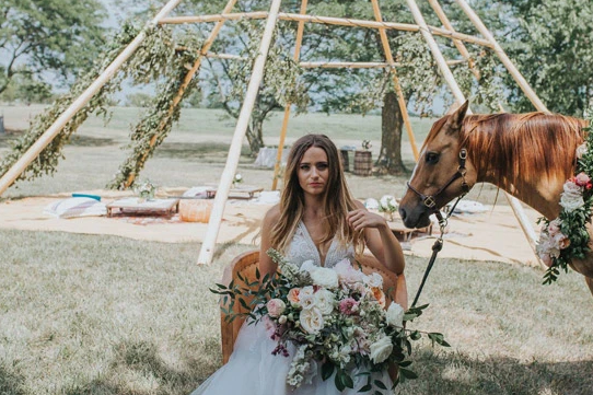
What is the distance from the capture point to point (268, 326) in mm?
2551

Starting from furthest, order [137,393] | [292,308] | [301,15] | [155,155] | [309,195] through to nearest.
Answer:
1. [155,155]
2. [301,15]
3. [137,393]
4. [309,195]
5. [292,308]

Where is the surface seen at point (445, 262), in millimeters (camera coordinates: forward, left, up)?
(7378, -2031, -877)

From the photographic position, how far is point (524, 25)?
15.6m

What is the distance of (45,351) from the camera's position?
13.4 feet

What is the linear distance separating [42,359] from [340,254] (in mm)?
2429

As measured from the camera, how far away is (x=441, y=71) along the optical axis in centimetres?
741

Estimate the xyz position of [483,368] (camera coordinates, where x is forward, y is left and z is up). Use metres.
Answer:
(4.06, -1.40, -1.28)

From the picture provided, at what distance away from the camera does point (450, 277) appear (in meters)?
6.58

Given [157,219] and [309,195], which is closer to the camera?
[309,195]

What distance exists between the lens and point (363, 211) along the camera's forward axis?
2659 millimetres

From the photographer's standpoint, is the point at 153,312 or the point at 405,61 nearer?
the point at 153,312

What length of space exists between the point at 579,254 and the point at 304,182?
1587 mm

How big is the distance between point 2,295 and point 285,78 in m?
4.81

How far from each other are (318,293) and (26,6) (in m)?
31.7

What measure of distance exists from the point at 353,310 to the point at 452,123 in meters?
1.34

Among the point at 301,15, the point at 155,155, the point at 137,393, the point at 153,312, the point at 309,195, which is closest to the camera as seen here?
the point at 309,195

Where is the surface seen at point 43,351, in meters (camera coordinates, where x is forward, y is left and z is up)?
(4.09, 1.83, -1.12)

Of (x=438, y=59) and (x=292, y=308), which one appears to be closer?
(x=292, y=308)

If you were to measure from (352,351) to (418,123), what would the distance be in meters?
48.3

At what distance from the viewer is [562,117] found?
315cm

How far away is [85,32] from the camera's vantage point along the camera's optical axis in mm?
30953

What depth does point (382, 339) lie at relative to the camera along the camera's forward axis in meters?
2.30
